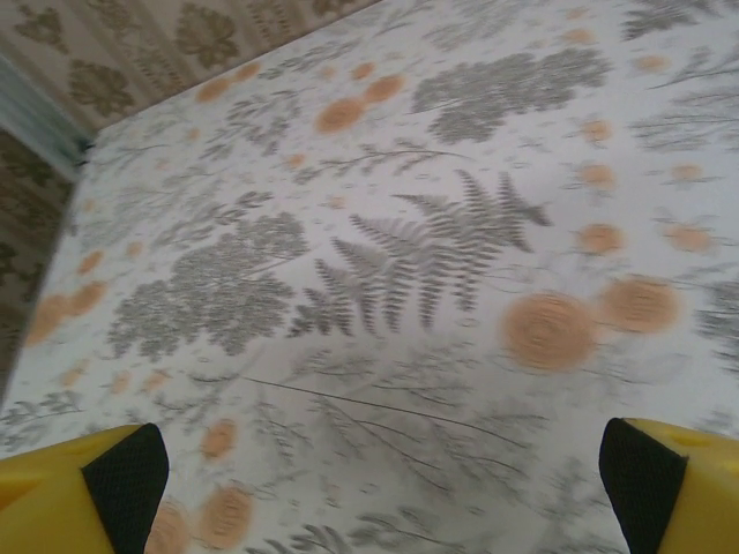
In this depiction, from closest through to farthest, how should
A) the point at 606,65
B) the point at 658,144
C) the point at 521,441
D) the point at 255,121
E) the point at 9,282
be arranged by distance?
the point at 521,441 → the point at 658,144 → the point at 606,65 → the point at 255,121 → the point at 9,282

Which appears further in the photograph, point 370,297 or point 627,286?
point 370,297

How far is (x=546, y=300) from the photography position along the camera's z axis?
21.7 centimetres

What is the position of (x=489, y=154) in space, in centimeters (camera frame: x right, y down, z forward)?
(7.2, -7.7, 28.1)

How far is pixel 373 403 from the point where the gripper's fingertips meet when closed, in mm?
128

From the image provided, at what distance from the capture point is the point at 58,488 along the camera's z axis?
0.065m

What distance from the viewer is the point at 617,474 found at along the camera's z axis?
8.7 cm

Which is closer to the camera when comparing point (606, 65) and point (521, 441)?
point (521, 441)

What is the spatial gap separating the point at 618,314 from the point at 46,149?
23.55 inches

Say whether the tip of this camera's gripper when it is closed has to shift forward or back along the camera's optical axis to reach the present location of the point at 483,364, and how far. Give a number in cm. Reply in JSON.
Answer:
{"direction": "forward", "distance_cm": 11.7}

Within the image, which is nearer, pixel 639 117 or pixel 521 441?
pixel 521 441

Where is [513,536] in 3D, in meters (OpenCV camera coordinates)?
(0.054, 0.099, 0.171)

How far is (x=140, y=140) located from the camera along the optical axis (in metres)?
0.453

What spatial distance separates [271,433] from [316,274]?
9.6cm

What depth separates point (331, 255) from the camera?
28.0 cm

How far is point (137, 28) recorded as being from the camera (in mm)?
464

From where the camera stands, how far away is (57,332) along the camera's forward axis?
1.095 feet

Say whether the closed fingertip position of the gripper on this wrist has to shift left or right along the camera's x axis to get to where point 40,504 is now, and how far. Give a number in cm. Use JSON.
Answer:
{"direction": "left", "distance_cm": 4.8}

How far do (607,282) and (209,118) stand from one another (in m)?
0.379

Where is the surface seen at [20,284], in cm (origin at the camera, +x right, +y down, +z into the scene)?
(-34.8, 0.7, 43.8)

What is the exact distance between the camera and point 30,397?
12.02 inches

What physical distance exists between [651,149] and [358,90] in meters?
0.222

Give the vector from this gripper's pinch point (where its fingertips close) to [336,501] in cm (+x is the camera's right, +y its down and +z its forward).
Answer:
(-1.8, 6.6, 10.6)

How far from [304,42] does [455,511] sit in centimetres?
43.5

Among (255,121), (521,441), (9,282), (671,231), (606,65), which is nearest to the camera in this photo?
(521,441)

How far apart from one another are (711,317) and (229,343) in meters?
0.245

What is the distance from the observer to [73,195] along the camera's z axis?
0.446m
